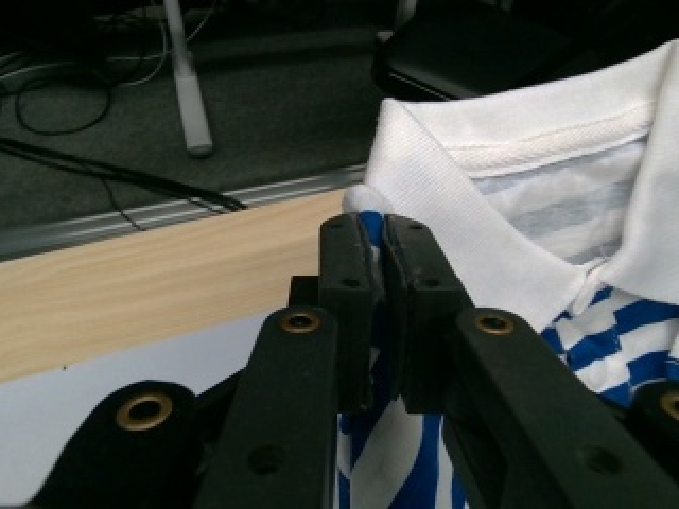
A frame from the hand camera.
The distance from the camera to pixel (385, 151) is 111 millimetres.
Judging by eye, pixel (22, 342) is 266 millimetres from the camera.
Pixel (559, 310) sits 133 millimetres from the camera.
A straight line from pixel (319, 221) to pixel (22, 342) would be 199 millimetres long.
Between pixel (236, 198) and pixel (559, 310), the distance is 1112 millimetres.
Seen from the camera, pixel (236, 198) lies at a depth of 1184 millimetres.
